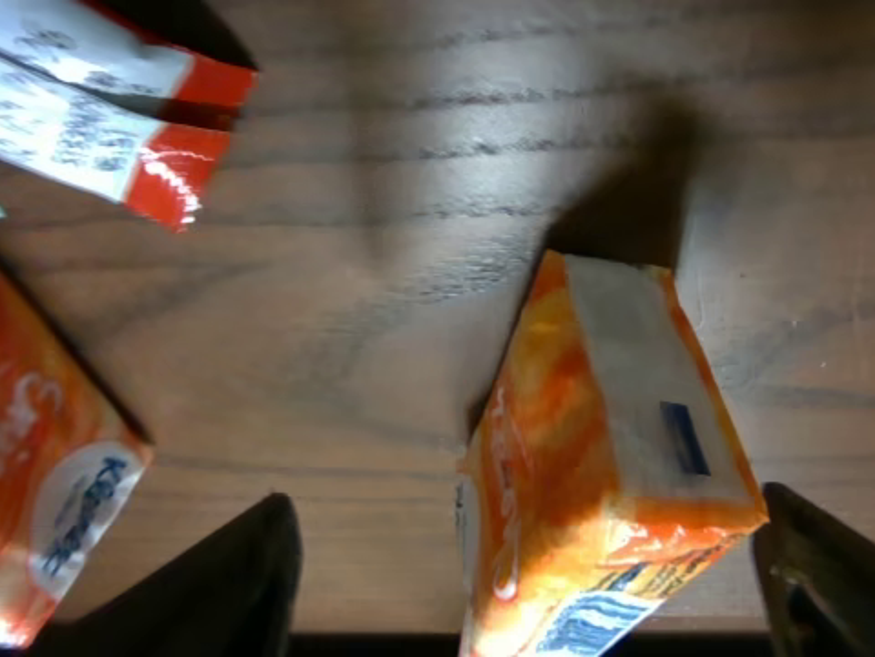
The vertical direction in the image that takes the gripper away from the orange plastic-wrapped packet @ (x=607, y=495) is down.
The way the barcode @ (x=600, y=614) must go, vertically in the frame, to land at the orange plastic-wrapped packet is up.
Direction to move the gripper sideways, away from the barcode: left.
